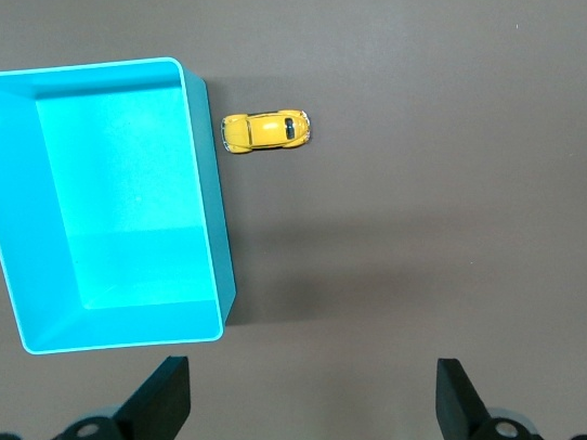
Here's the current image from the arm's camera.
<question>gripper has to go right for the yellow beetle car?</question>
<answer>No</answer>
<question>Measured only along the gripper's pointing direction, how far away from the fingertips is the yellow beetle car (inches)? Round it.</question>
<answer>14</answer>
